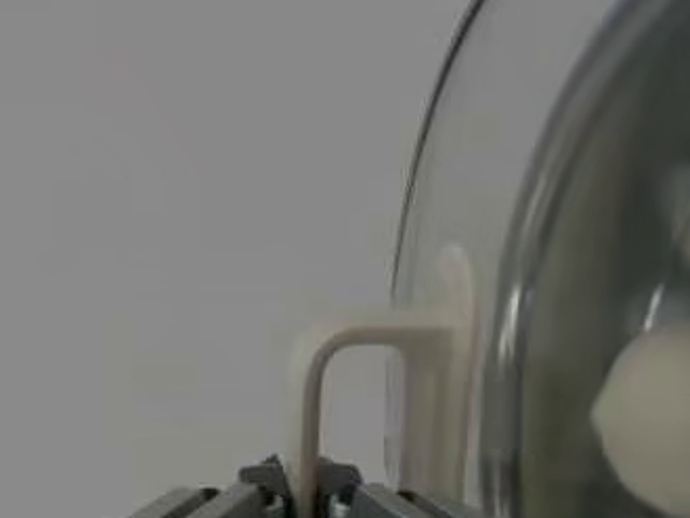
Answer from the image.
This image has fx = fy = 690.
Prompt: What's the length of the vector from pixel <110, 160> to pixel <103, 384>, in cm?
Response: 14.6 centimetres

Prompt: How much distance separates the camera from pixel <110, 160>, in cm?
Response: 43.1 centimetres

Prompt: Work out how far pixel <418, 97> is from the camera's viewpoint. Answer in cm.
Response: 46.7 centimetres

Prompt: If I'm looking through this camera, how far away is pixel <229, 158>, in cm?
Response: 44.5 centimetres

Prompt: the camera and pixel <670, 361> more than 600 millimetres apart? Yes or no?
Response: No

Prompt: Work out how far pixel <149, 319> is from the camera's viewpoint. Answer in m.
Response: 0.440 metres

